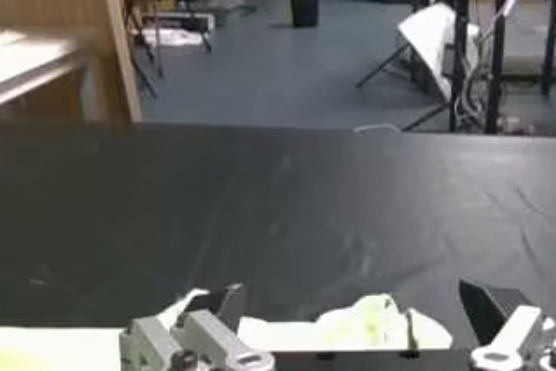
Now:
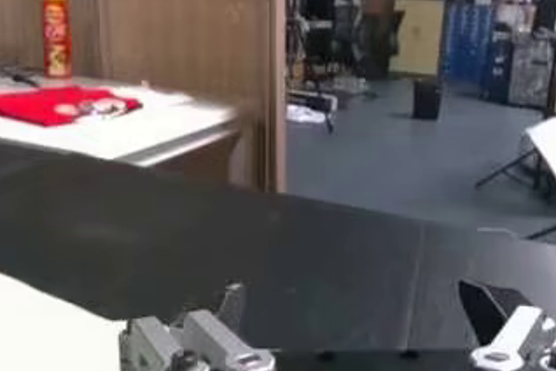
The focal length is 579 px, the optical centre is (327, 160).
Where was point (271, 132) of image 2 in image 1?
[116, 60]
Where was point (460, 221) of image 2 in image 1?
[344, 123]
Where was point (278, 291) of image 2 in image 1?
[86, 217]
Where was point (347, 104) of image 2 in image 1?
[224, 21]
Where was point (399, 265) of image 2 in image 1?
[212, 173]
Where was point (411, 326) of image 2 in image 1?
[213, 227]
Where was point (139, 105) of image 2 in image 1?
out of view
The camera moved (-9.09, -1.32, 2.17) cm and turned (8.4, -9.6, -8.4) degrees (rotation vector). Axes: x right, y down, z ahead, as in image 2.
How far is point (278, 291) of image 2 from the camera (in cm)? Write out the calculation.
In image 1: (86, 217)
Lens distortion: small
With the camera's turn undone = (86, 217) rotated by (-8.4, 9.6, 8.4) degrees = (178, 271)
Disparity in x = 178 - 278 = -100 px
Pixels from centre = 178 - 327 = -149 px
Depth = (focal length * move right - pixels from centre * move ahead) / disparity = (579 * (-9.09) - (-149) * 2.17) / (-100) = (-5263.11 - (-323.33)) / (-100) = -4939.78 / (-100) = 49.4 cm
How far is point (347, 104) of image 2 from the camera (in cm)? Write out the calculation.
In image 1: (224, 21)
Lens distortion: small
With the camera's turn undone = (224, 21) rotated by (-8.4, 9.6, 8.4) degrees = (338, 103)
Disparity in x = 338 - 347 = -9 px, too small to triangulate
Depth by eye ~ 563.8 cm
